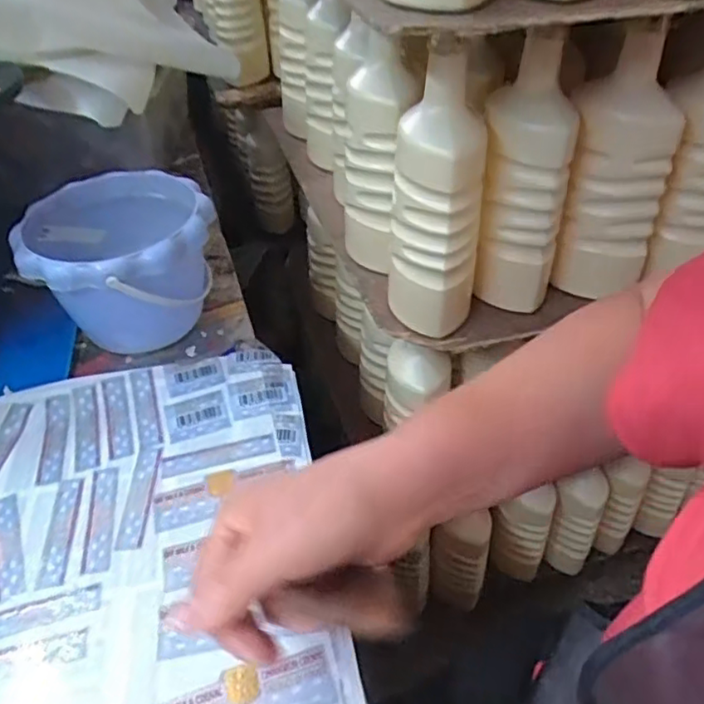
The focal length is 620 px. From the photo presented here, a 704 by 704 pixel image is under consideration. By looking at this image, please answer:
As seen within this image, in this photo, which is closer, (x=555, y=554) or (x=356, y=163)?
(x=356, y=163)

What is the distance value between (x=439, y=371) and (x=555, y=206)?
21.0 cm

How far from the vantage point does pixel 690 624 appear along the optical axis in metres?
0.210

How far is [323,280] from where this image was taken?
3.185 ft

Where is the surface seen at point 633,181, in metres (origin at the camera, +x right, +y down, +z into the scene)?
(0.231, -0.140, 0.511)

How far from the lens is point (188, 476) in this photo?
454 mm

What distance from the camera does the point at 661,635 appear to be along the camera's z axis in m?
0.217

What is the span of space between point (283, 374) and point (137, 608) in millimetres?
217

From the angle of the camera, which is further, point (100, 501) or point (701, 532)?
point (100, 501)

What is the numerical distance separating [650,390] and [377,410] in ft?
1.808

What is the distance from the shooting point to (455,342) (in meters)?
0.550

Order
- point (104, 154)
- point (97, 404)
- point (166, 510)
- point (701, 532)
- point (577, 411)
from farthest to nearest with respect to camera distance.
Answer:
1. point (104, 154)
2. point (97, 404)
3. point (166, 510)
4. point (577, 411)
5. point (701, 532)

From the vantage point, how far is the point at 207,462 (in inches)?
18.12

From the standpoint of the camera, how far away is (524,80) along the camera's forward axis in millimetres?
463

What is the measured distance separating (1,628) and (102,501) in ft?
0.317

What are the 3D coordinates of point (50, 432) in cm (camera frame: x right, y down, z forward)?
(-23.8, 6.3, 49.0)

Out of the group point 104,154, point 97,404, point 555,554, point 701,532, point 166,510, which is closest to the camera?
point 701,532

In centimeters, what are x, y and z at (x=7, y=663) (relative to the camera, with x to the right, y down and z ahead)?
(-19.9, 18.0, 36.0)

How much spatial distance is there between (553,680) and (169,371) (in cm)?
36.8

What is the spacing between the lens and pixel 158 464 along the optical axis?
46.3cm

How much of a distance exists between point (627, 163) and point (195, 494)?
424mm

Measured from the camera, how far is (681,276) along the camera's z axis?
1.069ft

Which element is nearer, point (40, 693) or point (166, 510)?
point (40, 693)
